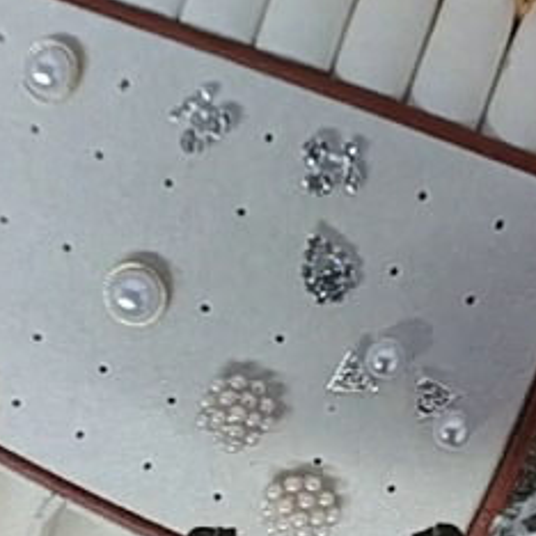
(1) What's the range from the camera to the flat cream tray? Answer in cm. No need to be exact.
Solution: 13
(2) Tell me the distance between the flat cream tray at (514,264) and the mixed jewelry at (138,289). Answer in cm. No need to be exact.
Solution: 7
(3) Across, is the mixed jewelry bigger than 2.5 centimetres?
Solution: no
